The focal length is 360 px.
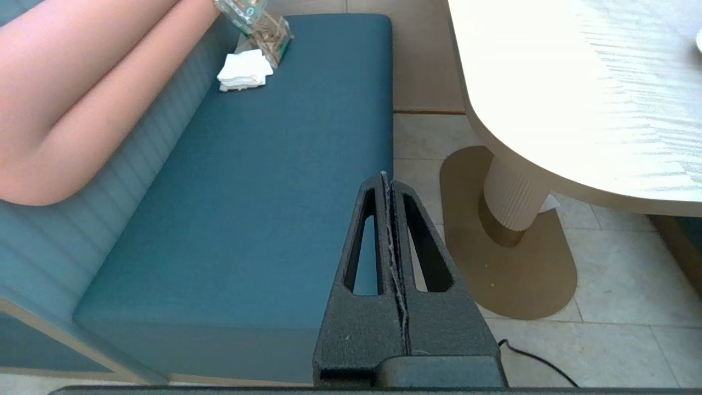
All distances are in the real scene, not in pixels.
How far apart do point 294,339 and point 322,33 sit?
102.0 cm

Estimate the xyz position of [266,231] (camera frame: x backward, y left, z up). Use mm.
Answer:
(-683, 164, -60)

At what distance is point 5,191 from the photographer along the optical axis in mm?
465

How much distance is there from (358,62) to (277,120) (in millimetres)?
348

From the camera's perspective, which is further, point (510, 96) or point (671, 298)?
point (671, 298)

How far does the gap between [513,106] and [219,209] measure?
0.567m

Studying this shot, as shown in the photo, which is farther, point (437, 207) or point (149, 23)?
point (437, 207)

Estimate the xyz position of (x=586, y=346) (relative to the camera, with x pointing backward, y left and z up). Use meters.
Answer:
(-0.983, -0.657, -0.414)

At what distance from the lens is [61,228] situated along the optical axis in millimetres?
573

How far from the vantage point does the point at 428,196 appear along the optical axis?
52.01 inches

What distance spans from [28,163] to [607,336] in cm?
135.1

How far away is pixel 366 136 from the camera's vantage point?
0.851 meters

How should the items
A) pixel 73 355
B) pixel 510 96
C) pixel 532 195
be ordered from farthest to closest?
1. pixel 532 195
2. pixel 73 355
3. pixel 510 96

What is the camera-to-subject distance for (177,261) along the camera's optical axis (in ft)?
2.129

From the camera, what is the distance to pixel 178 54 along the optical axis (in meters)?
0.792

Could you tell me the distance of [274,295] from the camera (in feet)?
1.970

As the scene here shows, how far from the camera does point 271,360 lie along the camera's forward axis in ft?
2.333

